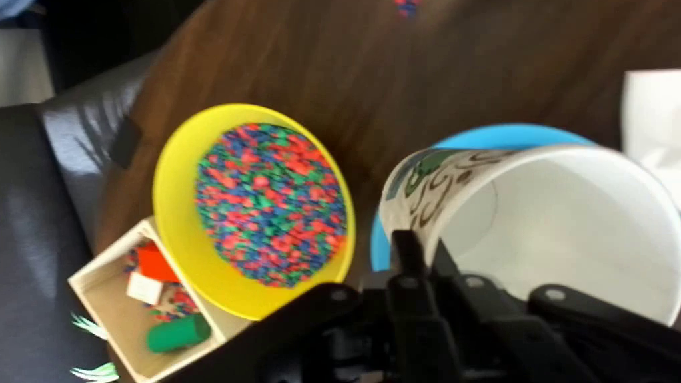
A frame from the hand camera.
If you measured from the camera, how much farther would the point at (206,54) be than the point at (654,290) in cm?

26.5 cm

Which is further into the scene, the point at (527,252) or the yellow bowl at (177,189)?

the yellow bowl at (177,189)

Estimate the distance from the camera to the point at (57,206). Give it in cm.

142.3 cm

In the actual world, the point at (146,37) is how far from the yellow bowl at (177,189) in cm?

147.5 cm

Find the distance between the point at (576,205) and the point at (57,206). Give it in cm.

154.2 cm

Verify: the point at (146,37) has smaller depth from the camera than the point at (576,205). (yes/no)

no

Guess how far the point at (676,5) is from the lens. Give it in cm.

30.6 cm

